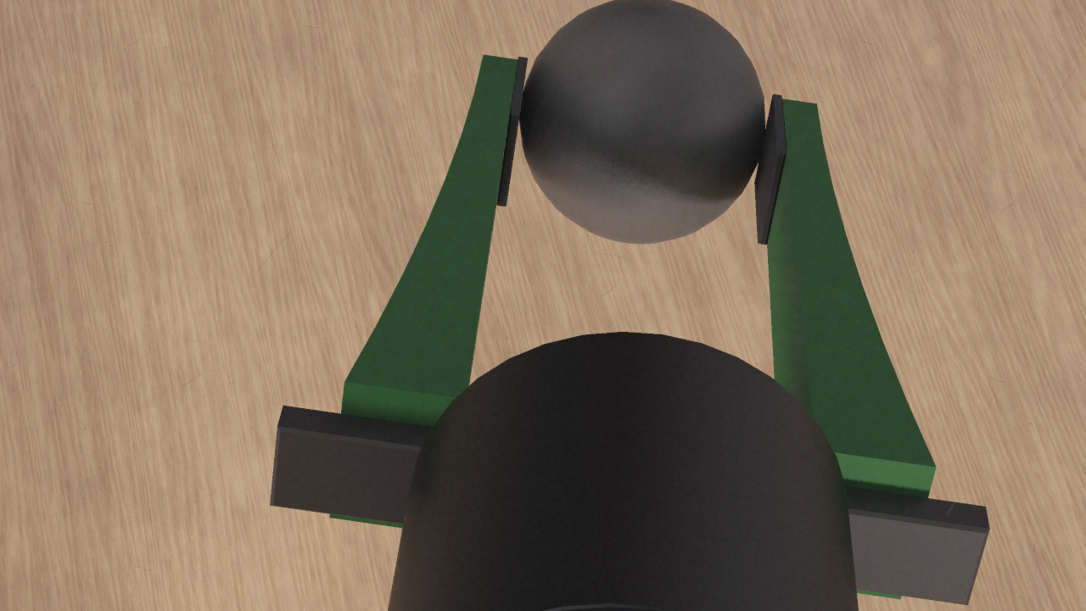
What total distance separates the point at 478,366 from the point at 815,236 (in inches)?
47.87

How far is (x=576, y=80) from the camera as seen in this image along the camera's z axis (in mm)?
389

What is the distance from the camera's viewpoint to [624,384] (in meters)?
0.278

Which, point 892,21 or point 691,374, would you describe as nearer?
point 691,374

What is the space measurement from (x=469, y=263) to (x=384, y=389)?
0.125 ft

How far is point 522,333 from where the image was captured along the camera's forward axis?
5.190ft

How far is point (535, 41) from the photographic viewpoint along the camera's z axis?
170.6 centimetres

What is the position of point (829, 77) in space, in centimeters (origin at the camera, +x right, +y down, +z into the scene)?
(20.7, -16.5, 168.5)

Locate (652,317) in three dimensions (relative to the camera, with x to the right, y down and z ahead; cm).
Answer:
(7.5, 0.8, 158.7)

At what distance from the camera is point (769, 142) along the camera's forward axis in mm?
395

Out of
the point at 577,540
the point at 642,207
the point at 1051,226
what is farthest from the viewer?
the point at 1051,226

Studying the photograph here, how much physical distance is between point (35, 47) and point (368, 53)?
0.245 meters

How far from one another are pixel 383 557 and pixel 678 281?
0.930 feet

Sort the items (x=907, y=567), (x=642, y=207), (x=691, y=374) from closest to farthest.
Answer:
(x=691, y=374) → (x=907, y=567) → (x=642, y=207)

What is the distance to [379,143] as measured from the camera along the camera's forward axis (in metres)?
1.663

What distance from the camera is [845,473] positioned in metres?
0.305

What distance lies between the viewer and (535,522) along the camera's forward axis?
25.7 cm

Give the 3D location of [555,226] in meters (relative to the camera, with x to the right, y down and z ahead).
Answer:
(0.009, -0.055, 1.625)

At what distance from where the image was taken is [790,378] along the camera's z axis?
1.110 ft

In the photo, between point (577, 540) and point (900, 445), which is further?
point (900, 445)

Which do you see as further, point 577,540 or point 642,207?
point 642,207

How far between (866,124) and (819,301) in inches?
52.92

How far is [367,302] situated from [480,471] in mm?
1329
